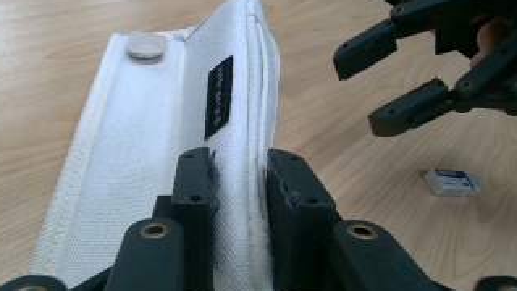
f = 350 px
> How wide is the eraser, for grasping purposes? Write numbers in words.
twenty-one millimetres
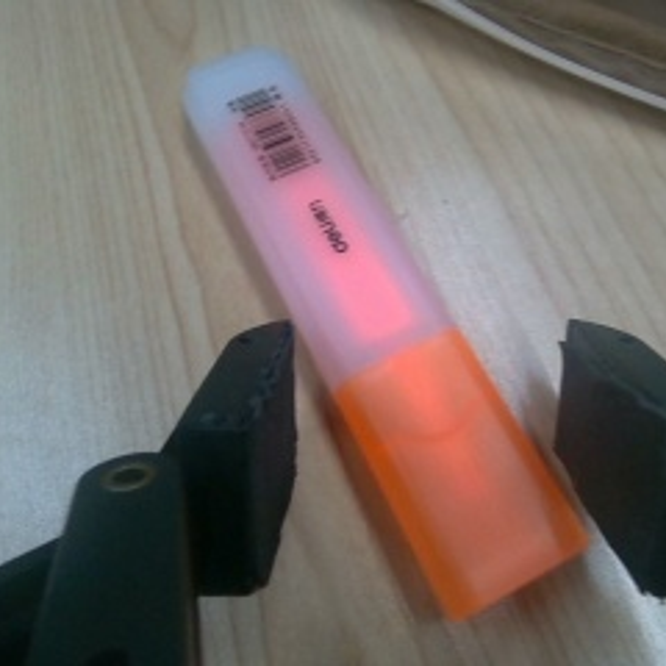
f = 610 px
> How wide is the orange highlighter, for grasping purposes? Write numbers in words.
twenty-five millimetres
